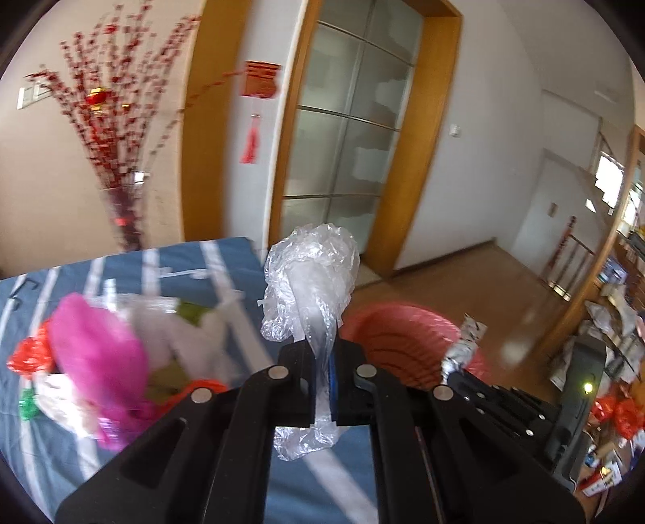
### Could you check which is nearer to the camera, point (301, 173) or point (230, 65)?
point (230, 65)

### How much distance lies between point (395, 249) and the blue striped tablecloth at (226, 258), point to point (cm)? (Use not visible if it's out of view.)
143.0

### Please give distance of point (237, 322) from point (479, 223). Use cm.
297.2

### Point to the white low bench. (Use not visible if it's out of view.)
not visible

